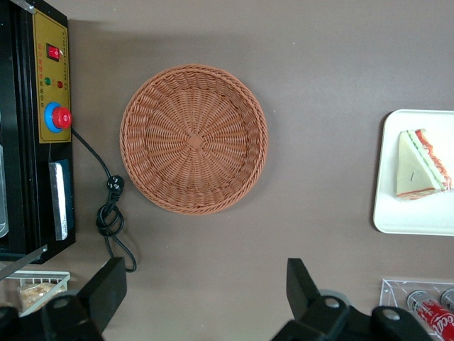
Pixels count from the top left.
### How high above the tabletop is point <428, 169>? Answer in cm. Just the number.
7.6

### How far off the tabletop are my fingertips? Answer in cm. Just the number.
43.9

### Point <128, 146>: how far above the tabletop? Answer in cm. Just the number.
4.9

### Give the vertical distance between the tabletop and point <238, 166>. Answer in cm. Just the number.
1.8

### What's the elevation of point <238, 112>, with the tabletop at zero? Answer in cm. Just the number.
1.8

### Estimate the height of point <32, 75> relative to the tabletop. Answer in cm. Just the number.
11.8

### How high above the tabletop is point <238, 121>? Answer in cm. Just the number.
1.7

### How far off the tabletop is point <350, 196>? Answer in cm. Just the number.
0.0

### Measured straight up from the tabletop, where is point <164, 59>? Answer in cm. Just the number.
0.0

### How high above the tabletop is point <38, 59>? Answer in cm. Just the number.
10.5

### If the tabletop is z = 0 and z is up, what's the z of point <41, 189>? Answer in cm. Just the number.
11.7

